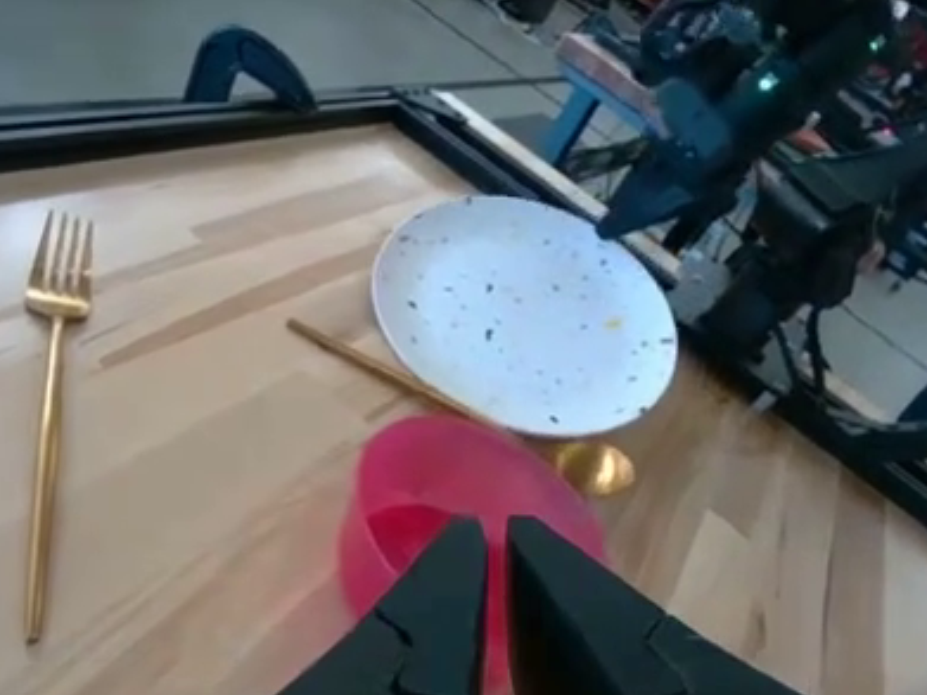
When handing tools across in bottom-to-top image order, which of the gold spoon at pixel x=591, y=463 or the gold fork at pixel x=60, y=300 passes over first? the gold spoon
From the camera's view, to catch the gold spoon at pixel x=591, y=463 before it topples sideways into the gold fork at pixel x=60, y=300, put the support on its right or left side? left
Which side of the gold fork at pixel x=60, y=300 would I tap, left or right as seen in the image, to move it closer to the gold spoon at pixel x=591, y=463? left
